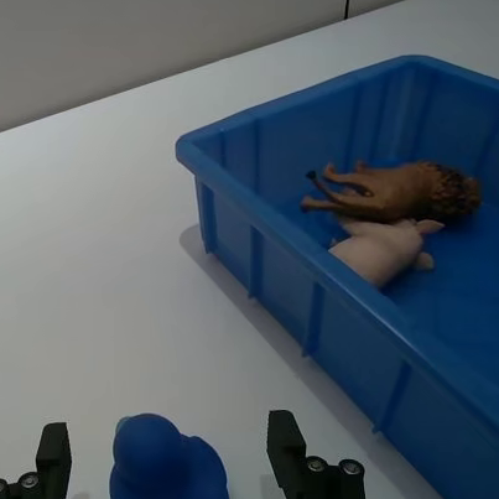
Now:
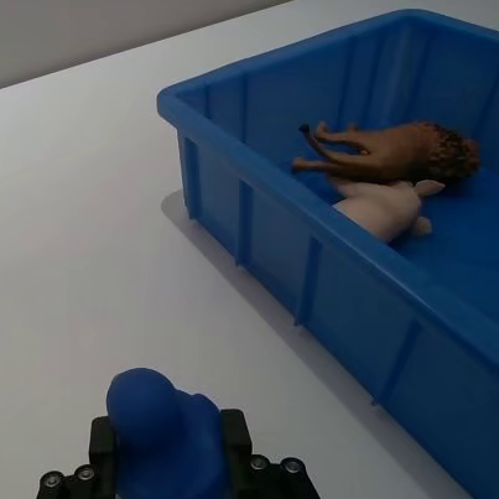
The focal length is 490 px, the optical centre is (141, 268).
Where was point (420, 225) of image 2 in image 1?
[422, 261]
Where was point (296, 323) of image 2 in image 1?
[304, 354]
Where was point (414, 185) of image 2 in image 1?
[415, 223]
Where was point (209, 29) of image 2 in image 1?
[226, 62]
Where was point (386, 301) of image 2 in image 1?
[381, 341]
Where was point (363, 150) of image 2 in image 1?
[367, 192]
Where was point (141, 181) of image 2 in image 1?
[161, 215]
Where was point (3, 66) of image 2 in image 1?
[31, 101]
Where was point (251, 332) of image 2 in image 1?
[263, 362]
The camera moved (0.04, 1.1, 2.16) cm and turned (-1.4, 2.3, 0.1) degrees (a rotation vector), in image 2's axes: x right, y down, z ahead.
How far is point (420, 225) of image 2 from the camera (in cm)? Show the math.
In image 1: (422, 261)
Lens distortion: small
Without the rotation = (422, 261) rotated by (1.4, -2.3, -0.1) degrees = (397, 249)
Shift in y = 249 - 225 = 24 px
Pixels from centre = 249 - 268 = -19 px
Depth = (focal length * move down - pixels from centre * move ahead) / shift = (490 * 1.1 - (-19) * 2.16) / 24 = (539 - (-41.04)) / 24 = 580.04 / 24 = 24.2 cm
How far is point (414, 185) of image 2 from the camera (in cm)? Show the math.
In image 1: (415, 223)
Lens distortion: small
Without the rotation = (415, 223) rotated by (1.4, -2.3, -0.1) degrees = (390, 212)
Shift in y = 212 - 185 = 27 px
Pixels from centre = 212 - 268 = -56 px
Depth = (focal length * move down - pixels from centre * move ahead) / shift = (490 * 1.1 - (-56) * 2.16) / 27 = (539 - (-120.96)) / 27 = 659.96 / 27 = 24.4 cm
